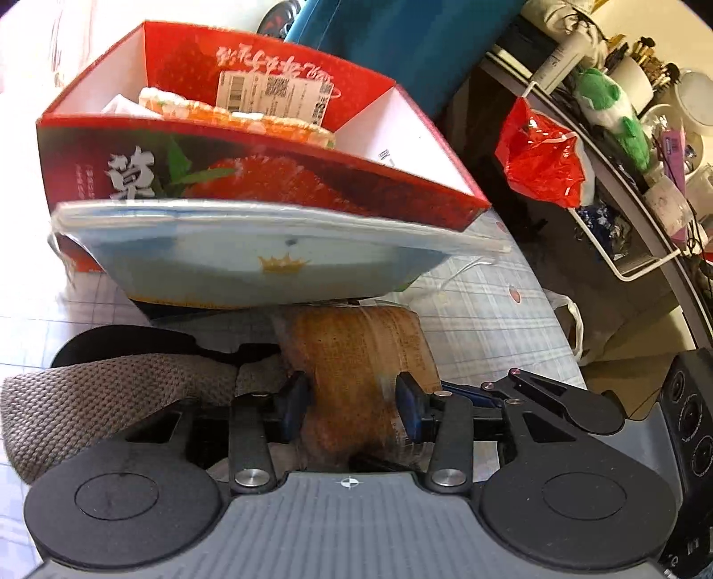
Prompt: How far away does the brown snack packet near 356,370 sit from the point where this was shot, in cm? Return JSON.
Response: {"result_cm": 15.2}

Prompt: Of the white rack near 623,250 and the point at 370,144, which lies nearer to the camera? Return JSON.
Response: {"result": "point at 370,144"}

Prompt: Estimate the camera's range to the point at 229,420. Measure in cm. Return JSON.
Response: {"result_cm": 8.3}

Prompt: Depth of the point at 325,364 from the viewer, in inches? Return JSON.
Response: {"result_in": 5.8}

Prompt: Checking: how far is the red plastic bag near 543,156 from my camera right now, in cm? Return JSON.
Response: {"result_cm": 37.3}

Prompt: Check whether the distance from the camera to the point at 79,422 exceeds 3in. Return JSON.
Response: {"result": true}

